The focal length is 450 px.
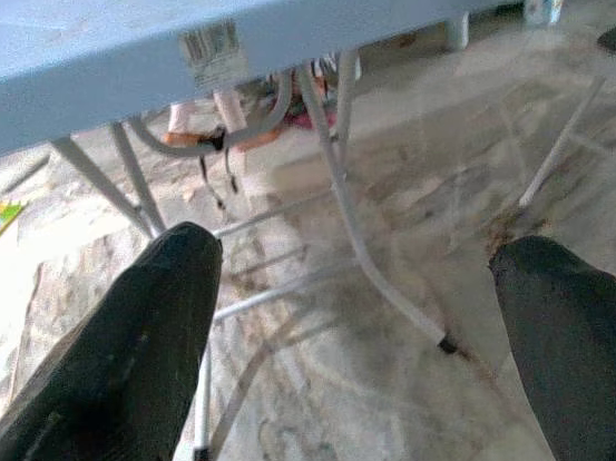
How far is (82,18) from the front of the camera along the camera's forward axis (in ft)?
0.857

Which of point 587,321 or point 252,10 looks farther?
point 252,10

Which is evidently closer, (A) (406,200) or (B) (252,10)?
(B) (252,10)

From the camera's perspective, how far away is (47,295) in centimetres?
116.6

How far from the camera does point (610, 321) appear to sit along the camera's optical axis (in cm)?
6.5

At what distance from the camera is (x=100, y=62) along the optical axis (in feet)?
0.782

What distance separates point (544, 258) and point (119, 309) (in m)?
0.073

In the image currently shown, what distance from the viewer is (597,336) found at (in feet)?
0.212

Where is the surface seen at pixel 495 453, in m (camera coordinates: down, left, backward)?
(0.364, -0.305, -0.732)

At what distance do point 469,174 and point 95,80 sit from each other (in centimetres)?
109.0

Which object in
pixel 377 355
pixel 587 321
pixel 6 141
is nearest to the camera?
pixel 587 321

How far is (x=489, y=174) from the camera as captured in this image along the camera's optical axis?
1175 mm

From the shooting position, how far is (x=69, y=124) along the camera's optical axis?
0.252 meters

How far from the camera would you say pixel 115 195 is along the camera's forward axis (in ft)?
2.342

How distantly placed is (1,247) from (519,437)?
4.601 feet

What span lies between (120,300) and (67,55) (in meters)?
0.214

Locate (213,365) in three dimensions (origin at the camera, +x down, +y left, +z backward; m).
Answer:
(0.276, 0.193, -0.929)

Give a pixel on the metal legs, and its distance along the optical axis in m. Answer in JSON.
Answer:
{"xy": [345, 212], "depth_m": 0.831}
